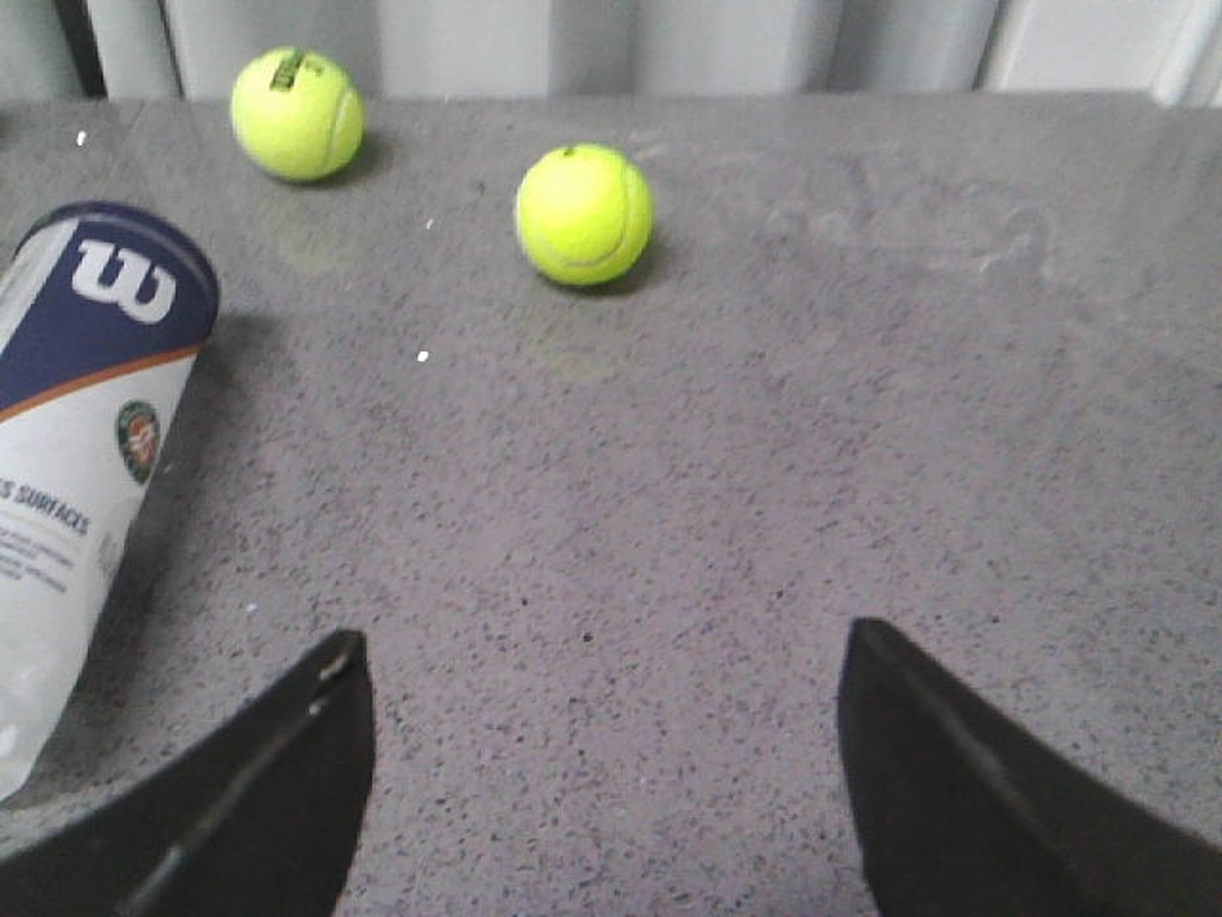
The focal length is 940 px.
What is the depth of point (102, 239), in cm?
36.2
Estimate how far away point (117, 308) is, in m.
0.344
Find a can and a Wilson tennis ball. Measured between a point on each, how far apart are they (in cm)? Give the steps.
Can: at (107, 295), depth ≈ 34.5 cm
Wilson tennis ball: at (583, 209), depth ≈ 43.7 cm
Offset in the image plane ≈ 17.9 cm
Depth offset = 43.7 − 34.5 = 9.2 cm
Distance = √(offset in the image plane² + depth offset²) = √(17.9² + 9.2²) = 20.1 cm
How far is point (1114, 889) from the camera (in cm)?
6.3
